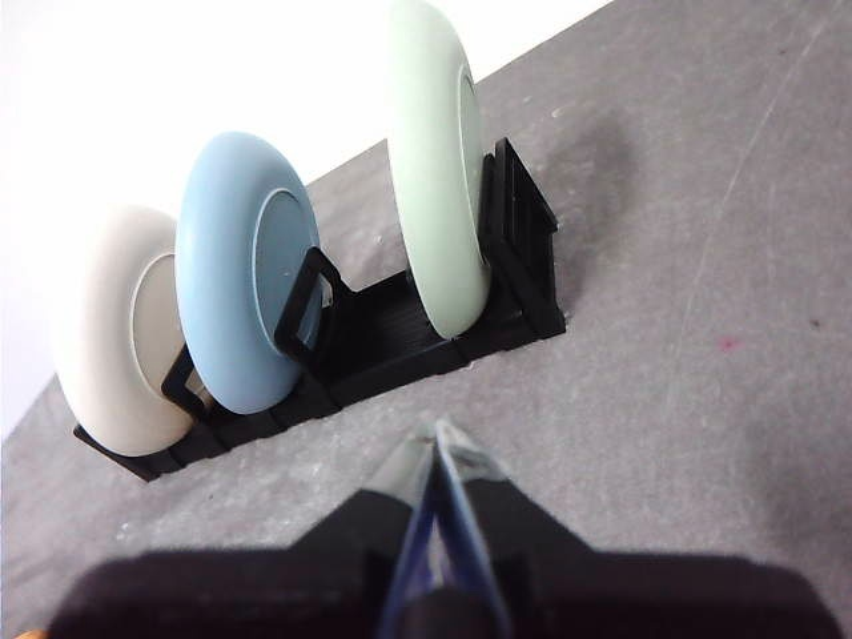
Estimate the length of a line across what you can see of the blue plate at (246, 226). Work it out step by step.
Physical size ≈ 17.7 cm
Edge pixels: (223, 405), (261, 140)
Size in pixels = √((261 − 223)² + (405 − 140)²) = 268 px
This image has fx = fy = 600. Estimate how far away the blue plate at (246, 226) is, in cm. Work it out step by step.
Distance = focal length × physical size / size in pixels = 600 × 17.7 / 268 = 39.6 cm
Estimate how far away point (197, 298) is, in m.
0.339
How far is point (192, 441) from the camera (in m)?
0.491
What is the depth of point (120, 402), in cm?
42.5
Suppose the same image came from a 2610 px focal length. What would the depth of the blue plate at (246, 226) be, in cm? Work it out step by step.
Distance = focal length × physical size / size in pixels = 2610 × 17.7 / 268 = 172.4 cm
